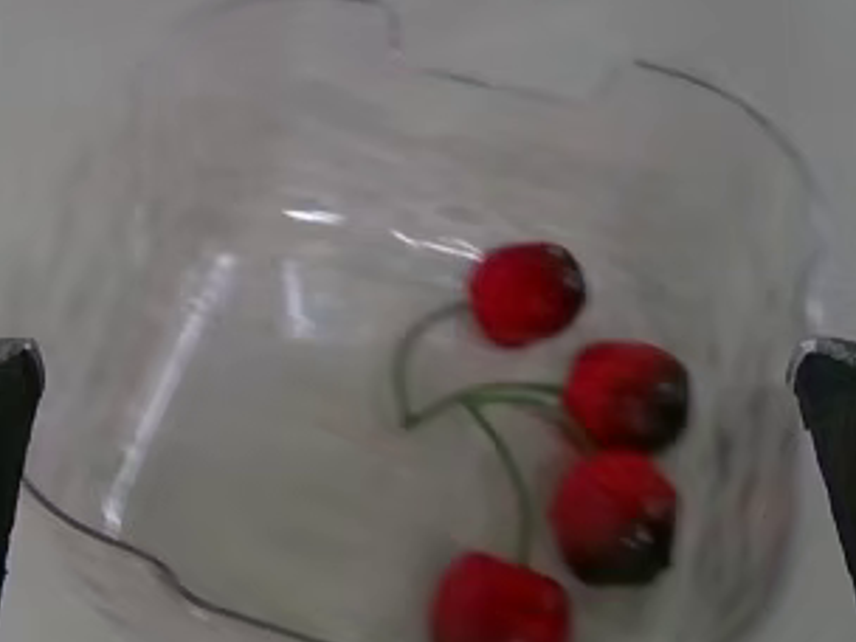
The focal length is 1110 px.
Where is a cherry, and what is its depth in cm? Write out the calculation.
Location: (612, 516)
Opposite edges: (613, 451), (613, 584)
Apparent span = 584 - 451 = 133 px
Actual span: about 2.9 cm
Distance from the camera = focal length * actual span / apparent span = 1110 * 2.9 / 133 = 24.2 cm
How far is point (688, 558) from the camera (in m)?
0.26
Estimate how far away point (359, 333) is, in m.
0.29
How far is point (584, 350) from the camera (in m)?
0.28
